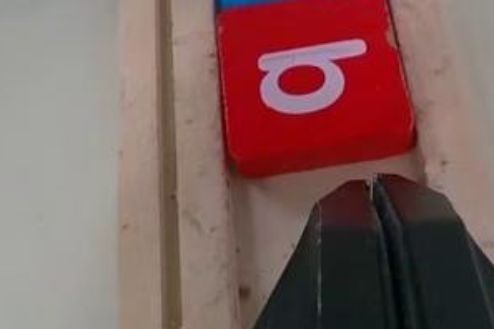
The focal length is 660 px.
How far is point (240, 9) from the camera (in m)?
0.115
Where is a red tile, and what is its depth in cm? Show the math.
Pixel: (310, 63)
Endpoints: (224, 96), (401, 68)
Apparent size = sqrt((401 - 224)^2 + (96 - 68)^2) = 179 px
Actual size ≈ 2.9 cm
Depth = focal length * actual size / apparent size = 660 * 2.9 / 179 = 10.7 cm
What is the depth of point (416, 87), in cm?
11.3
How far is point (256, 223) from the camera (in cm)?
10.6
